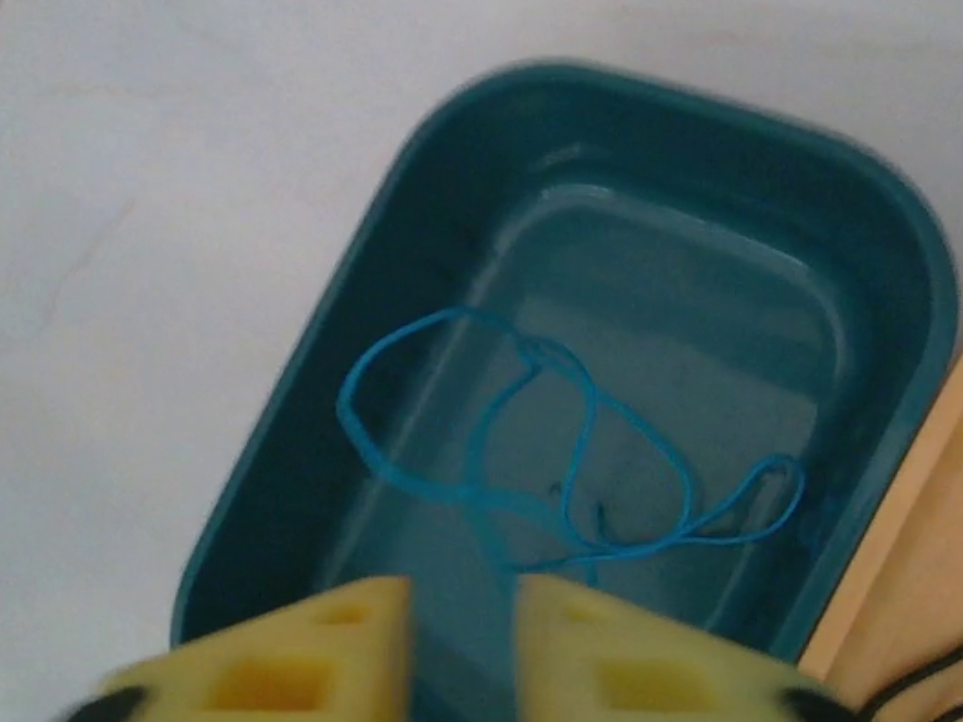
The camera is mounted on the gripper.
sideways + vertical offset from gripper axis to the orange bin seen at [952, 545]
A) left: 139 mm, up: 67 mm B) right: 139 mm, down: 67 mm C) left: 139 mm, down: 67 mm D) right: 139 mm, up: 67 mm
B
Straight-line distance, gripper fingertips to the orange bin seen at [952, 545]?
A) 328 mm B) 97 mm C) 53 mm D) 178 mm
D
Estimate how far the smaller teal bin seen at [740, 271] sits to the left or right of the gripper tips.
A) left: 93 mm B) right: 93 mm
B
